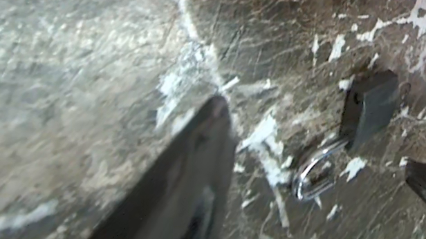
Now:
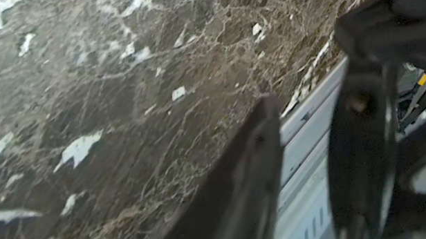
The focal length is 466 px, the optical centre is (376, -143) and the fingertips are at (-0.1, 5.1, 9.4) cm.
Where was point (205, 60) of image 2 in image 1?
[423, 143]
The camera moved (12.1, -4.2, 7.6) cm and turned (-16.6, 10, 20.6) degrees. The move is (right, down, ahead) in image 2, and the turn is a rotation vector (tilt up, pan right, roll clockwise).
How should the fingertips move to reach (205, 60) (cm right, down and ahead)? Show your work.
Same point in image 1: (423, 143)
Lens distortion: small
Without the rotation = (423, 143) rotated by (16.6, -10, -20.6) degrees = (405, -35)
Shift in x = 405 - 205 = 200 px
Pixels from centre = 405 - 376 = 29 px
Depth = (focal length * move right - pixels from centre * move ahead) / shift = (466 * 12.1 - 29 * 7.6) / 200 = (5638.6 - 220.4) / 200 = 5418.2 / 200 = 27.1 cm
Right of the camera: about -10.0 cm
Down from the camera: about 11.0 cm
From the fingertips = (right, down, depth) - fingertips = (-10.0, 11.0, 27.1) - (-0.1, 5.1, 9.4) = (-9.9, 5.9, 17.7) cm
Between the fingers? no
